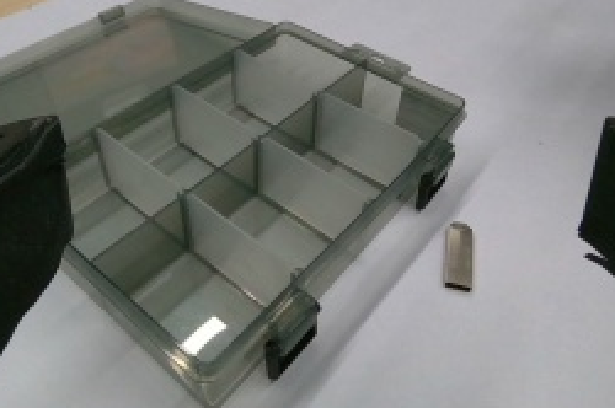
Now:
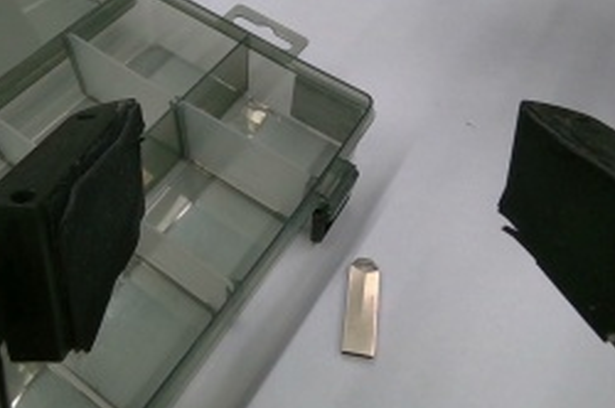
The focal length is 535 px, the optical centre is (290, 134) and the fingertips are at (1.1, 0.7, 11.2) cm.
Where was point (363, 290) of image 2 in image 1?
[460, 242]
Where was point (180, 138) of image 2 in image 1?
[313, 129]
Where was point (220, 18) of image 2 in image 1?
[344, 48]
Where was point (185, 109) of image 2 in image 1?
[324, 98]
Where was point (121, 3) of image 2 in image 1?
[264, 42]
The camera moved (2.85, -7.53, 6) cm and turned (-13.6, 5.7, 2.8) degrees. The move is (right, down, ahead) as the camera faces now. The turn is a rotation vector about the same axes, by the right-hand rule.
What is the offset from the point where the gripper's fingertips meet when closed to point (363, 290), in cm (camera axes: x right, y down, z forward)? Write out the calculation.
In image 1: (460, 242)
Lens distortion: small
Without the rotation = (460, 242) rotated by (13.6, -5.7, -2.8) degrees = (402, 106)
Shift in y = 106 - 290 = -184 px
Pixels from centre = 106 - 134 = -28 px
Depth = (focal length × move down - pixels from centre × move ahead) / shift = (535 × (-7.53) - (-28) × 6) / (-184) = (-4028.55 - (-168)) / (-184) = -3860.55 / (-184) = 21.0 cm
Right of the camera = (x - centre x) × depth / focal length = (363 - 290) × 21.0 / 535 = 2.9 cm
Down from the camera = (y - centre y) × depth / focal length = (290 - 134) × 21.0 / 535 = 6.1 cm
Offset = (right, down, depth) - fingertips = (2.9, 6.1, 21.0) - (1.1, 0.7, 11.2) = (1.8, 5.4, 9.8) cm
Between the fingers? no
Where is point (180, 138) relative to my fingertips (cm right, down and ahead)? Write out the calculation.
In image 1: (313, 129)
Lens distortion: small
Without the rotation = (313, 129) rotated by (13.6, -5.7, -2.8) degrees = (256, -1)
Shift in y = -1 - 138 = -139 px
Pixels from centre = -1 - 134 = -135 px
Depth = (focal length × move down - pixels from centre × move ahead) / shift = (535 × (-7.53) - (-135) × 6) / (-139) = (-4028.55 - (-810)) / (-139) = -3218.55 / (-139) = 23.2 cm
Right of the camera = (x - centre x) × depth / focal length = (180 - 290) × 23.2 / 535 = -4.8 cm
Down from the camera = (y - centre y) × depth / focal length = (138 - 134) × 23.2 / 535 = 0.2 cm
Offset = (right, down, depth) - fingertips = (-4.8, 0.2, 23.2) - (1.1, 0.7, 11.2) = (-5.9, -0.5, 12.0) cm
Between the fingers? no
